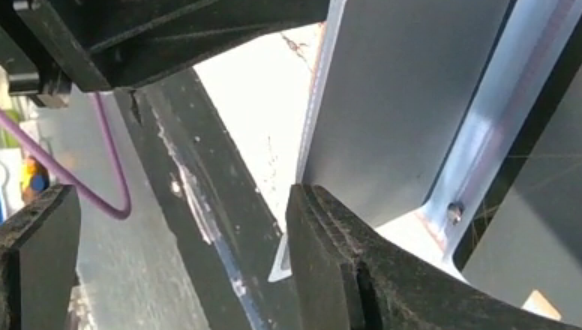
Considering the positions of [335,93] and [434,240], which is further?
[434,240]

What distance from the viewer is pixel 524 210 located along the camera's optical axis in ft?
0.532

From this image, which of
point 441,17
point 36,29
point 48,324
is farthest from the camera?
point 36,29

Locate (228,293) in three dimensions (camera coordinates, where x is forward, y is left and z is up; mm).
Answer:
(360, 35, -70)

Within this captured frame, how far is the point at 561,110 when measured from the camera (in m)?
0.148

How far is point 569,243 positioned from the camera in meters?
0.153

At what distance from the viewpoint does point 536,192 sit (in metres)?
0.158

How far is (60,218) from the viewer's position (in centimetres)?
12.4

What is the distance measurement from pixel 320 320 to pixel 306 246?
17 millimetres

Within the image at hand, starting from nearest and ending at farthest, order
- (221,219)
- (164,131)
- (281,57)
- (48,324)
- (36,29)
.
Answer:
(48,324) → (36,29) → (281,57) → (221,219) → (164,131)

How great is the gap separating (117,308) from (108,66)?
499 millimetres

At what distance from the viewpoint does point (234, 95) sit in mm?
313

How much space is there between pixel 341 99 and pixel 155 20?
6.8 cm

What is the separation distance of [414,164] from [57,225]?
94 mm

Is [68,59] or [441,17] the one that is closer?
[441,17]

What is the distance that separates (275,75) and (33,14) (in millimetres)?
132

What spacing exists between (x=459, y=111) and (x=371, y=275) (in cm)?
8.6

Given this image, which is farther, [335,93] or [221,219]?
[221,219]

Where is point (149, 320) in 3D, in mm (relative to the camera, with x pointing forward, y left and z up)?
(532, 117, -126)

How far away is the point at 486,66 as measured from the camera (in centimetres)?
16.1

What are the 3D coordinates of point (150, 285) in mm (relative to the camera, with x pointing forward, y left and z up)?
(505, 110, -94)

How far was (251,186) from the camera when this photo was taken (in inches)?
12.46

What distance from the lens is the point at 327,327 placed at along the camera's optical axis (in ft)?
0.363
